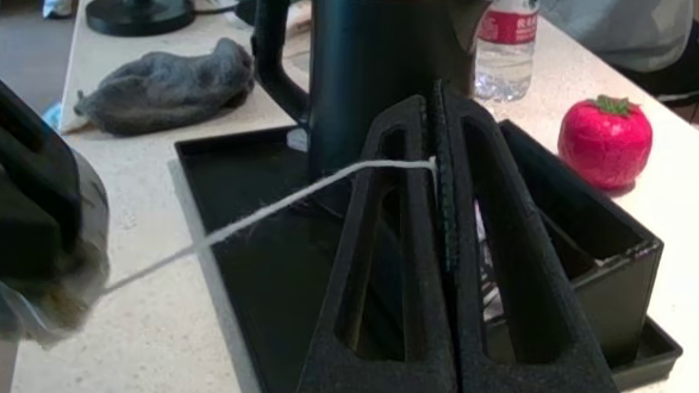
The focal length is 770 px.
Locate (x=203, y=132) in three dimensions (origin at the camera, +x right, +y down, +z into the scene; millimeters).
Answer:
(-139, -62, 740)

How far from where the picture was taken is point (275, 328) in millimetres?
500

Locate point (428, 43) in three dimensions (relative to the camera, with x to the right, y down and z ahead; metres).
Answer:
(0.055, -0.106, 0.526)

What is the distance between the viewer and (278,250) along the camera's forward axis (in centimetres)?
57.0

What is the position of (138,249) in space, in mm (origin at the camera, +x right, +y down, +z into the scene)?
(-155, 38, 581)

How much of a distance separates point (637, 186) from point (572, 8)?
678 millimetres

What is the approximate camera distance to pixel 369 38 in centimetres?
52.5

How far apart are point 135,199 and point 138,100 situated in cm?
14.7

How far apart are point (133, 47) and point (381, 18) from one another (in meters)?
0.500

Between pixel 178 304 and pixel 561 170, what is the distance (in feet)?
0.882

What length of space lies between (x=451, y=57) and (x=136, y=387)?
298mm

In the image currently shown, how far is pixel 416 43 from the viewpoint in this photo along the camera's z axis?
52.4 centimetres

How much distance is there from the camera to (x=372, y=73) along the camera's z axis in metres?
0.536

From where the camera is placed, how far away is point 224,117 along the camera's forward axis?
76.9cm

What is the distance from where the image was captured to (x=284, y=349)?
1.583 ft

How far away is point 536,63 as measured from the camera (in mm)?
894

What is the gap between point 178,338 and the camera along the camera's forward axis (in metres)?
0.499

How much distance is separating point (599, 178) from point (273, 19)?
299 millimetres
